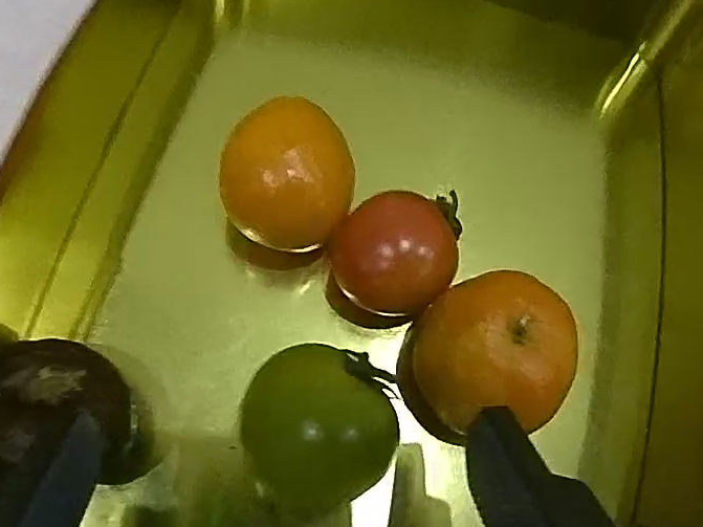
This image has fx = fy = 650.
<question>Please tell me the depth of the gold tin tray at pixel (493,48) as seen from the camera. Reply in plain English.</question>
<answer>Seen from the camera, the gold tin tray at pixel (493,48) lies at a depth of 20.9 cm.</answer>
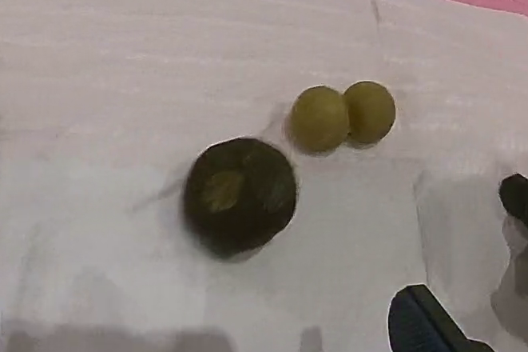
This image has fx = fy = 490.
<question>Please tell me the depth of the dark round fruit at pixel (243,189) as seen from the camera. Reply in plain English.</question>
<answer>Seen from the camera, the dark round fruit at pixel (243,189) lies at a depth of 16.1 cm.</answer>
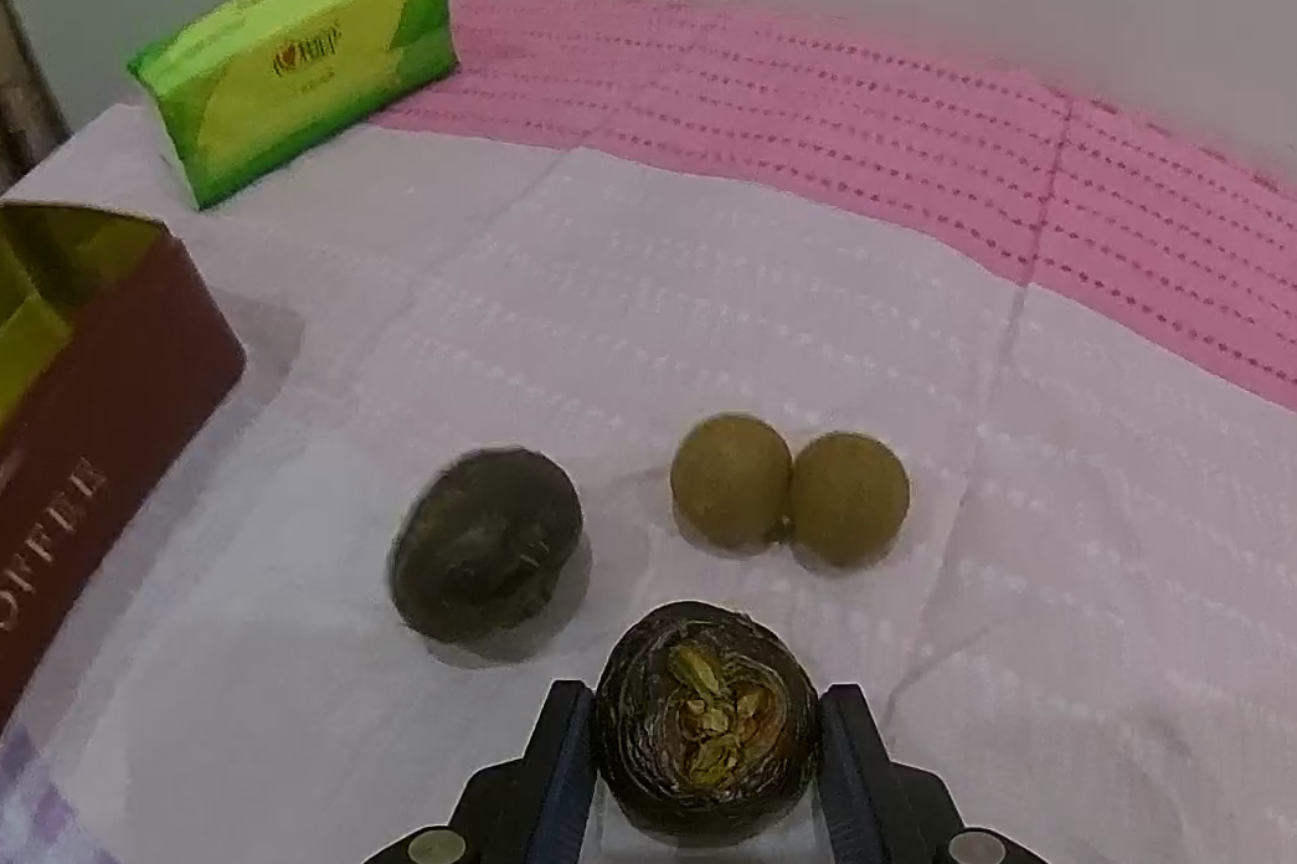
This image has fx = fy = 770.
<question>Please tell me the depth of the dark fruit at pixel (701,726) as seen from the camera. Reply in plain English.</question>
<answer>Seen from the camera, the dark fruit at pixel (701,726) lies at a depth of 10.5 cm.</answer>
